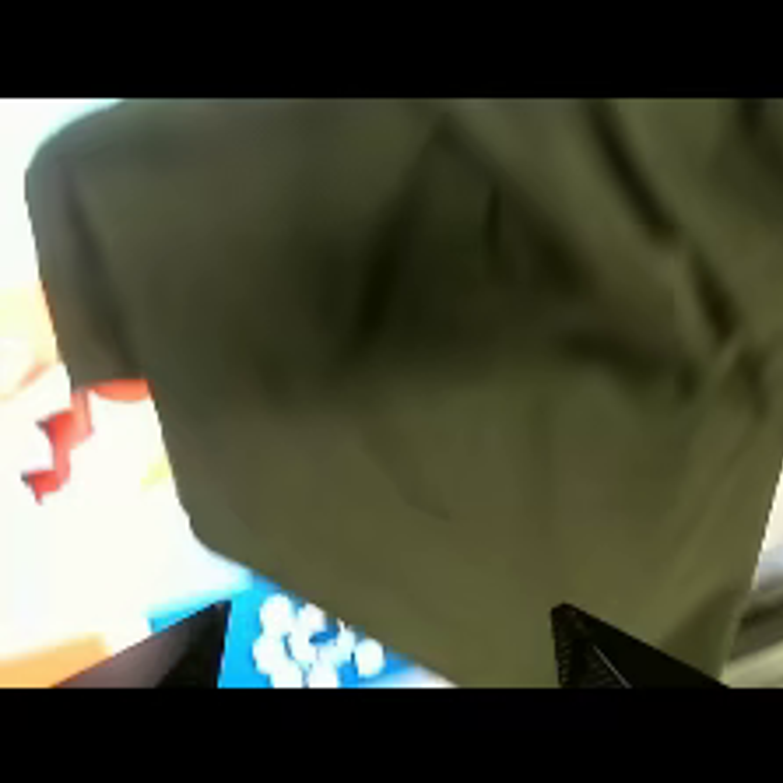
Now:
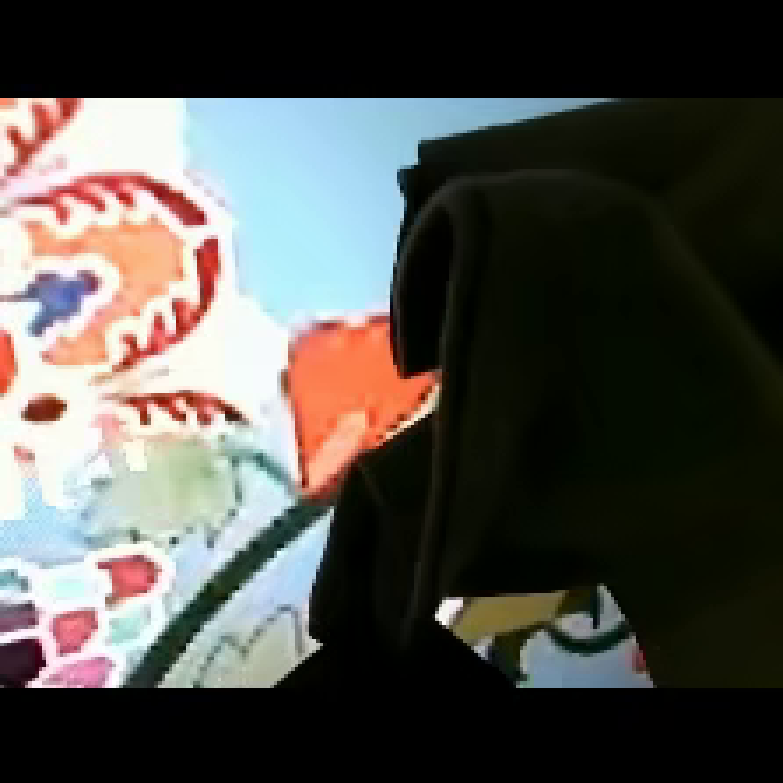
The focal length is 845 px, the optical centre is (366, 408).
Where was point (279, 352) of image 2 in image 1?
out of view
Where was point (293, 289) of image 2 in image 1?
out of view
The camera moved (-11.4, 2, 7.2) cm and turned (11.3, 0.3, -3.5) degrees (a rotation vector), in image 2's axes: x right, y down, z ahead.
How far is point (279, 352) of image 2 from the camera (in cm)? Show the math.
Match in image 1: out of view, so can't triangulate
Depth by eye ≈ 20.4 cm
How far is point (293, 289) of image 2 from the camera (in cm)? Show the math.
Match in image 1: out of view, so can't triangulate
Depth by eye ≈ 20.2 cm
